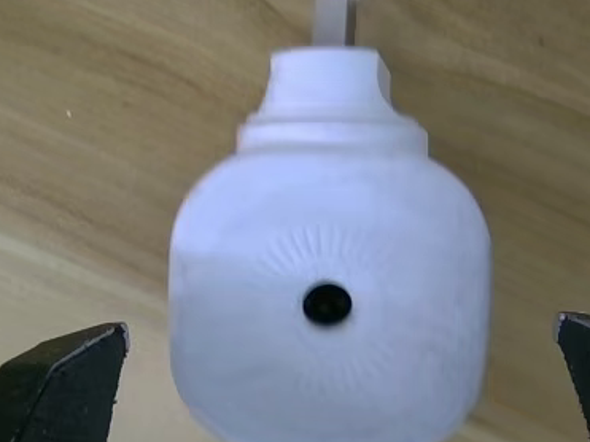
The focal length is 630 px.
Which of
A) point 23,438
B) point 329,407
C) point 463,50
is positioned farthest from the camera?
point 463,50

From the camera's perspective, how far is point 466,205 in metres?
0.099

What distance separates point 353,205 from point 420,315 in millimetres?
20

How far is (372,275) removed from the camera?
94 mm

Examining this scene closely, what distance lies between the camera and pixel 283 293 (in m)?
0.095

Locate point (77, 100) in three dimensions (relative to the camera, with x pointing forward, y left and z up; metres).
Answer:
(0.139, 0.048, 0.026)

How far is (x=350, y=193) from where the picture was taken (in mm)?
96

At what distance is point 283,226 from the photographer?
0.314 feet

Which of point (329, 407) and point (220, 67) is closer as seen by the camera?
point (329, 407)

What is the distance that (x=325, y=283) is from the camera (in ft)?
0.315

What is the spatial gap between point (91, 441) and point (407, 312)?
49mm

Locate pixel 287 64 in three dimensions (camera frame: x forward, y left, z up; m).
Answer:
(0.113, 0.001, 0.028)

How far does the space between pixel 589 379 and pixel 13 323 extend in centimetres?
12.4

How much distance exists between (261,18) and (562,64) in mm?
65

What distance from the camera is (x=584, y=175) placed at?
13.7 centimetres

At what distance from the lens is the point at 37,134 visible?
0.460 feet

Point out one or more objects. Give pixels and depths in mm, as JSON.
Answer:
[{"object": "heater", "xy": [326, 318], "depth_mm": 96}]

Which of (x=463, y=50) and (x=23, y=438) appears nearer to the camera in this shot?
(x=23, y=438)
